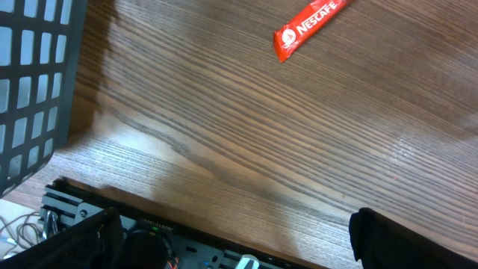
- Horizontal and vertical move so the jaws point at the red Nescafe stick sachet at (308, 17), in centimetres? A rough figure will do. Say it as you would aloud.
- Right by seven centimetres and up by seven centimetres.
